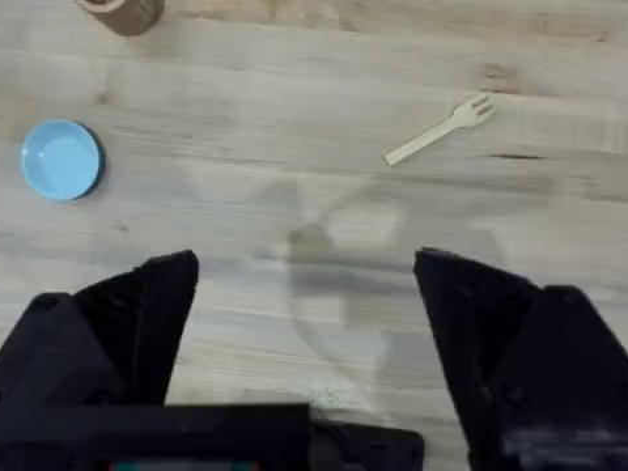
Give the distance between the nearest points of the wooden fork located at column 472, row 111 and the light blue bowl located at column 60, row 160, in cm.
27.6
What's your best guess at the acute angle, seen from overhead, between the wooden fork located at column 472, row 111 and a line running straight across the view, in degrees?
27
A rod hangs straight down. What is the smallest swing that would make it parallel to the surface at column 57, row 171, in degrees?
88
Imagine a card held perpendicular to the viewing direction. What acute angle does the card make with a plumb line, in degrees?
86
